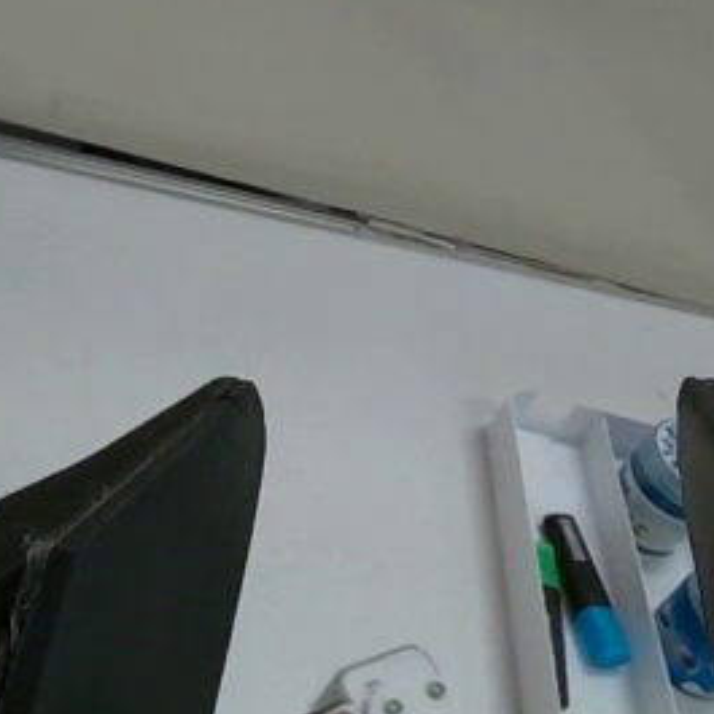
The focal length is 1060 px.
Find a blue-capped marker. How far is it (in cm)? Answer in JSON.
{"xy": [594, 618], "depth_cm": 62.8}
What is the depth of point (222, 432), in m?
0.130
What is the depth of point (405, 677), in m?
0.340
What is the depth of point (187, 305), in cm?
67.8
